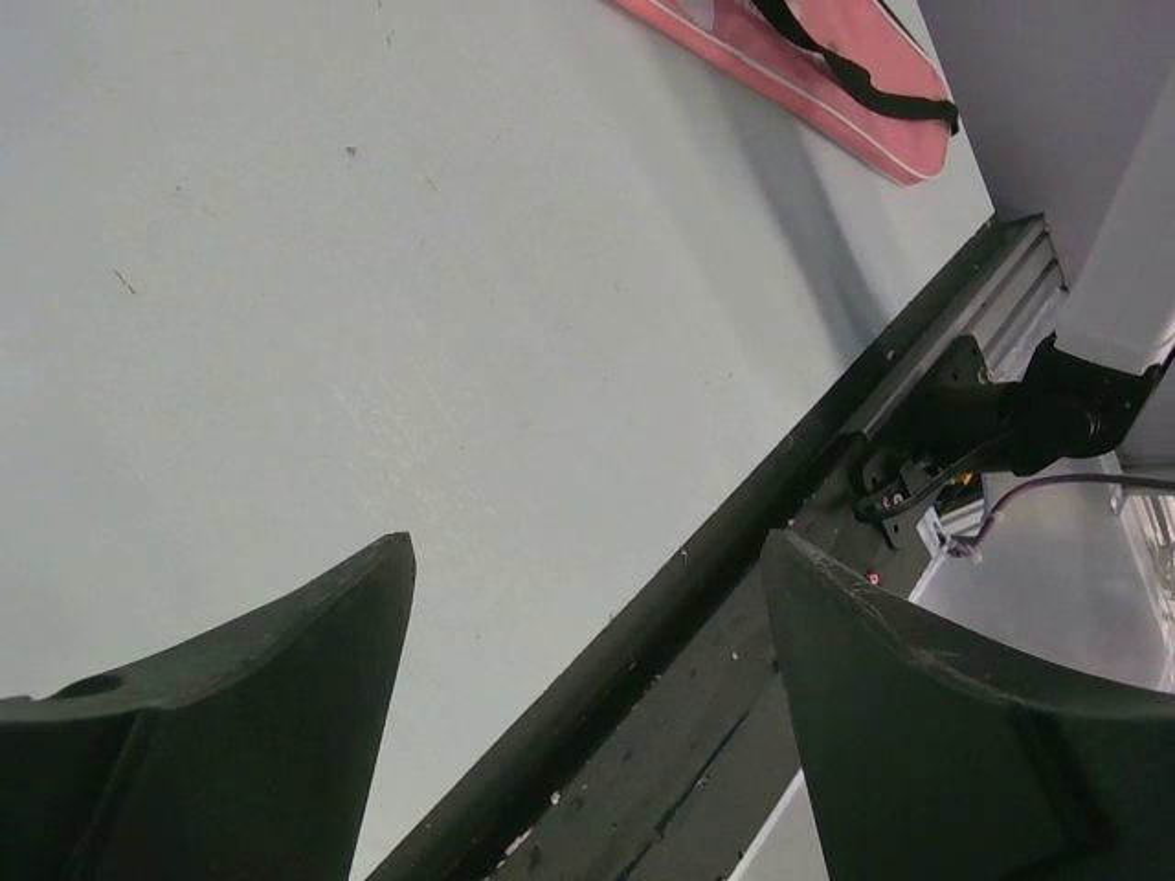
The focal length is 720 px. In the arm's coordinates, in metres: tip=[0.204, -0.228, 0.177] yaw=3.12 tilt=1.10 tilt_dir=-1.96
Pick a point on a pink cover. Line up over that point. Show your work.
Pink cover: pixel (727, 32)
Where the gripper would land: (347, 527)
Gap right in the picture ≈ 0.212 m
Gap up in the picture ≈ 0.294 m
Picture right, in the arm's axes = (cos(yaw), sin(yaw)) = (cos(3.12), sin(3.12)) = (-1.000, 0.022)
Picture up, in the arm's axes = (-sin(yaw), cos(yaw)) = (-0.022, -1.000)
Move = gap right * picture right + gap up * picture up = 0.212 * (-1.000, 0.022) + 0.294 * (-0.022, -1.000) = (-0.218, -0.289) m
Target = tip + move = (0.204, -0.228) + (-0.218, -0.289) = (-0.014, -0.517) m
Length of the move = sqrt((-0.218)^2 + (-0.289)^2) = 0.362 m
Lined up already (within 0.02 m)? 0.362 >= 0.02, so no
